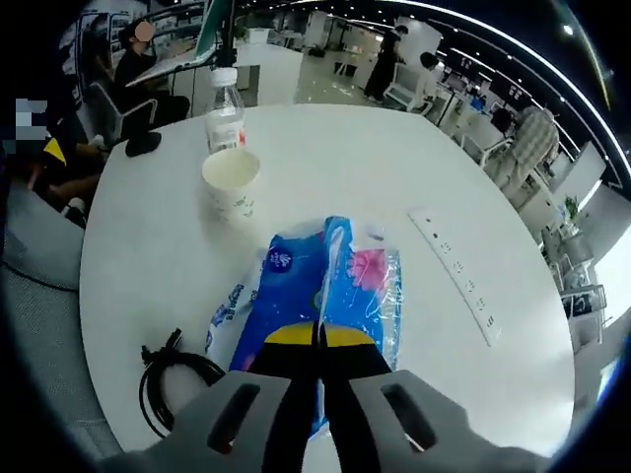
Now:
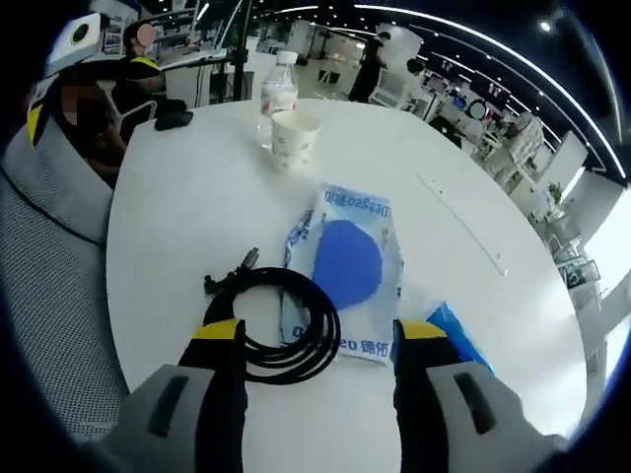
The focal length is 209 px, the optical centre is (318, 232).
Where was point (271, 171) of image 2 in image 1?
[218, 220]
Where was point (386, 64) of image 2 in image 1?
[404, 59]
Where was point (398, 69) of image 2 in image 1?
[416, 65]
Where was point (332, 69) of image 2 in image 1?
[349, 61]
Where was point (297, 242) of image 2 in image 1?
[221, 324]
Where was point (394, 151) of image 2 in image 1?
[386, 175]
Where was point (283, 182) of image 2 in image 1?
[228, 235]
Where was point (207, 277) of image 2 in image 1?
[143, 347]
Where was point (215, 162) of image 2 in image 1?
[166, 206]
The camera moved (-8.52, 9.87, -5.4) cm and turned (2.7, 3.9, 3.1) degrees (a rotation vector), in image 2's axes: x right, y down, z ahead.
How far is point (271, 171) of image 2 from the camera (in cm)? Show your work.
Same point in image 1: (218, 220)
Lens distortion: too large to triangulate
Depth by eye ≈ 30.5 cm
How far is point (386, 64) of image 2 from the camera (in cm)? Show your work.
Same point in image 1: (404, 59)
Lens distortion: too large to triangulate
Depth by eye ≈ 211.2 cm
